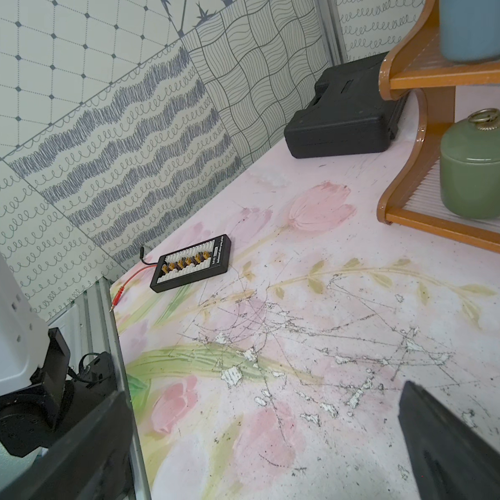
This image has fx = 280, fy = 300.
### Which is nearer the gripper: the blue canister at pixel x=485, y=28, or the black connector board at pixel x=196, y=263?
the blue canister

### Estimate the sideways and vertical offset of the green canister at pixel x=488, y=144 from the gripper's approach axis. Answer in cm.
20.2 cm to the right and 5.0 cm up

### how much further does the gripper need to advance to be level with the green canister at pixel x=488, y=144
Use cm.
~20.3 cm

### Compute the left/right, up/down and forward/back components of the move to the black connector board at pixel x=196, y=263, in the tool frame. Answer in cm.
11.4 cm to the left, 14.6 cm down and 34.1 cm forward

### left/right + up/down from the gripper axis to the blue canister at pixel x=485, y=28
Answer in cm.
16.6 cm to the right and 13.0 cm up

